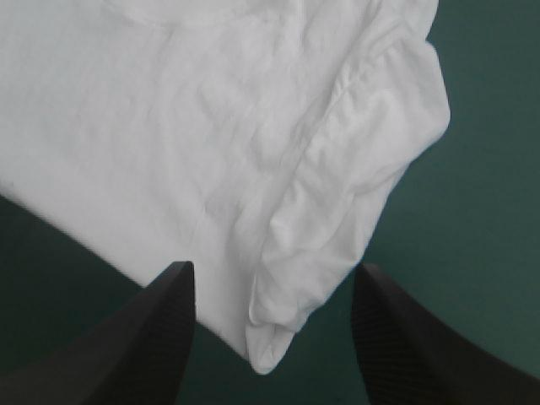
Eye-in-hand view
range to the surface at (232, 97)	28.9 centimetres.
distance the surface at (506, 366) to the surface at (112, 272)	26.2 centimetres.
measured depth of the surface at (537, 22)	26.8 centimetres.
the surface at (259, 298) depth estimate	23.5 centimetres.
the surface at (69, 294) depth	29.0 centimetres.
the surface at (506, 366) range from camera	7.3 centimetres.
